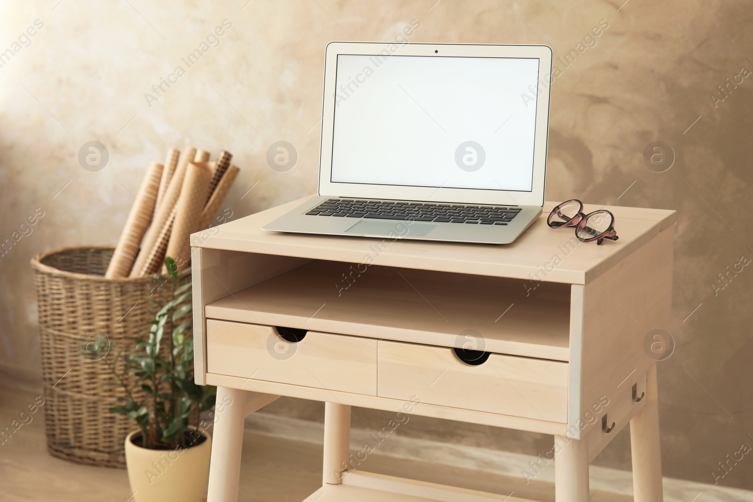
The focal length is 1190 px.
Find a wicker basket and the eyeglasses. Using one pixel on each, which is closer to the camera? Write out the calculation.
Wicker basket: pixel (63, 341), depth ≈ 228.2 cm
Eyeglasses: pixel (583, 221), depth ≈ 150.0 cm
Comparison: 150.0 < 228.2
Closer to the camera: eyeglasses
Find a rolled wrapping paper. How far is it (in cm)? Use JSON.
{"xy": [163, 211], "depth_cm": 232.6}
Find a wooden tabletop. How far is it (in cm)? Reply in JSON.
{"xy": [455, 256], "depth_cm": 138.0}
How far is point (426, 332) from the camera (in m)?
1.41
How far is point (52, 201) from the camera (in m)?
2.62
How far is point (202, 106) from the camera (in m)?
2.41
